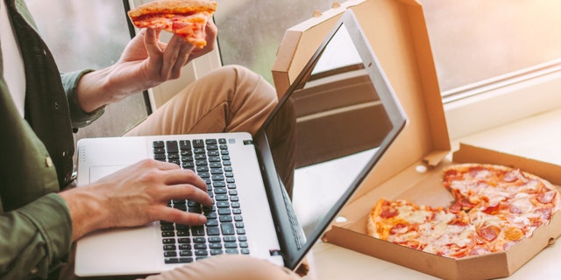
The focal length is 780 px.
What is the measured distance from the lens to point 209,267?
42.3 inches

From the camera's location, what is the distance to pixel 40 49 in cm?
145

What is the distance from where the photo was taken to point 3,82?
1.23 metres

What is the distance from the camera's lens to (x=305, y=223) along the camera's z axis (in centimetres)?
129

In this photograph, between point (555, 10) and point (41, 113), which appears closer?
point (41, 113)

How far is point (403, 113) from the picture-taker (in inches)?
46.1

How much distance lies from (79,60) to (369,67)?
90 cm

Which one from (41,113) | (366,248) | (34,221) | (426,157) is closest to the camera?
(34,221)

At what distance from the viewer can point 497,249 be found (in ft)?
5.55

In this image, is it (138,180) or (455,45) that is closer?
(138,180)

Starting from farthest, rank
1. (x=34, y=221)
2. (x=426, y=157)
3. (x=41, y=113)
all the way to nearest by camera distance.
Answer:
(x=426, y=157)
(x=41, y=113)
(x=34, y=221)

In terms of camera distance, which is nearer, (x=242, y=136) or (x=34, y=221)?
(x=34, y=221)

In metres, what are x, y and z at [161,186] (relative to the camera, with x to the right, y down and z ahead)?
(-0.20, 0.08, 1.29)

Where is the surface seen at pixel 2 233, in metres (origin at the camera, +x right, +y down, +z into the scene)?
(-0.40, 0.13, 1.11)

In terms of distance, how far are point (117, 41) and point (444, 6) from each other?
1.01 m

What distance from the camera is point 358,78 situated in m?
1.40

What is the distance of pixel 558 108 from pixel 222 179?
4.55 ft

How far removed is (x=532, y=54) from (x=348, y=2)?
83 cm

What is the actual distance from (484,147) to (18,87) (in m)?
1.23

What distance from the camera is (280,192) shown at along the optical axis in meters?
1.39

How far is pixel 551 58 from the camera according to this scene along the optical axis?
2473mm

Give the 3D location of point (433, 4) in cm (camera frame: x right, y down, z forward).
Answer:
(47, -41, 237)

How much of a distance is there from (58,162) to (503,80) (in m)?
1.47
